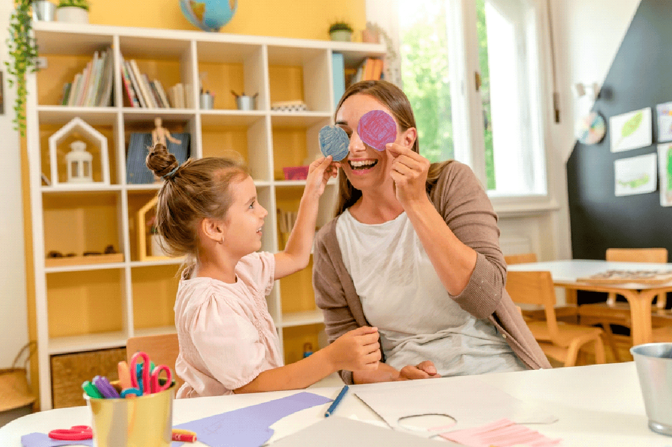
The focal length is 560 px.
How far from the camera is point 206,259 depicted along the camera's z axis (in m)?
1.40

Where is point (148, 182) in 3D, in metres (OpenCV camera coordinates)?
(-1.07, -0.23, 3.20)

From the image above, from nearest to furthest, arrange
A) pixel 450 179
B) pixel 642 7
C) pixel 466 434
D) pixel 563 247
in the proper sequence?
pixel 466 434 → pixel 450 179 → pixel 642 7 → pixel 563 247

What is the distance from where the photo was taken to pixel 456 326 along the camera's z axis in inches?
56.9

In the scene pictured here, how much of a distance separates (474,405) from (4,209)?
128 inches

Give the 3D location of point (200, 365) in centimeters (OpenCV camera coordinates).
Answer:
(-29, 31, 123)

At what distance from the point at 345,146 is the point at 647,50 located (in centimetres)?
345

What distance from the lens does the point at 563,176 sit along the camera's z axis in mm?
4867

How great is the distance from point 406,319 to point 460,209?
12.7 inches

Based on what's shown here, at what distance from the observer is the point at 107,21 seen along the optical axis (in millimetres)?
3480

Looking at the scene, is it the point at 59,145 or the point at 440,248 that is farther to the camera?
the point at 59,145

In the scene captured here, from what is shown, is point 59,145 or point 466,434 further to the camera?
point 59,145

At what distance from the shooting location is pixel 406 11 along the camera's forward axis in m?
4.43

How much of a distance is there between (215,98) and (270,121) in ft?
1.76

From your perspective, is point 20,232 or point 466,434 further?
point 20,232

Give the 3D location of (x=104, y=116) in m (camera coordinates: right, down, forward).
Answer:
(-1.30, -0.60, 3.16)

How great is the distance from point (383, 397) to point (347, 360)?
0.40 feet

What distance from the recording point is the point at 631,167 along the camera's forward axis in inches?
163

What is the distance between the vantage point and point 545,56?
15.9ft

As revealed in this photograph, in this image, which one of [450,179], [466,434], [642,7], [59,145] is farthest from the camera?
[642,7]

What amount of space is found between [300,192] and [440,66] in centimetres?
165

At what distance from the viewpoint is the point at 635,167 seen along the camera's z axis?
4.12 meters

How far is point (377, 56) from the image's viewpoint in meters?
3.75
